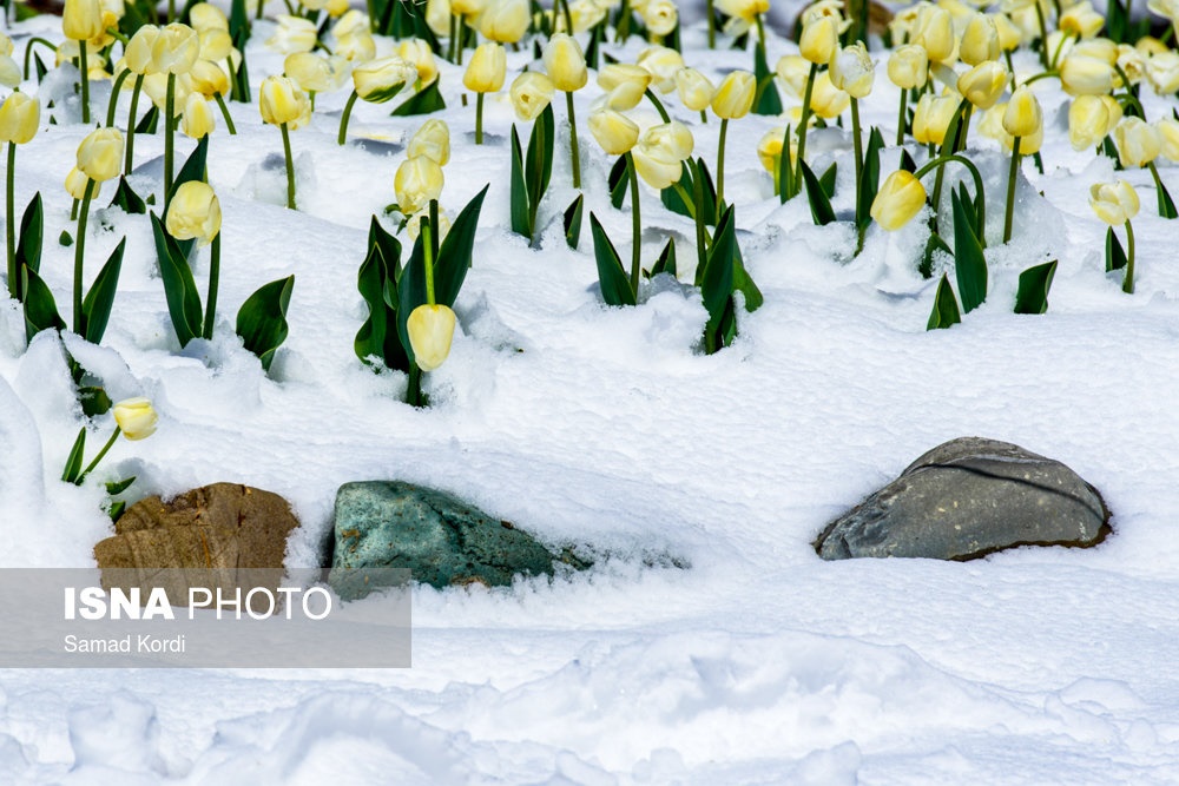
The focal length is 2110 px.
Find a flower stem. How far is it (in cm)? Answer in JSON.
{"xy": [81, 256], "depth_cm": 217.9}
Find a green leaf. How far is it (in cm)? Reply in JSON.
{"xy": [177, 285], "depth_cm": 222.3}
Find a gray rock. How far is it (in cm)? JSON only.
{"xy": [970, 506], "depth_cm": 210.9}
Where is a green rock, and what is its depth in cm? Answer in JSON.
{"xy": [425, 540], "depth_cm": 203.2}
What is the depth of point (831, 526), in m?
2.173
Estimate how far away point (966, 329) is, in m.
2.457
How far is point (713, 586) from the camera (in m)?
2.065
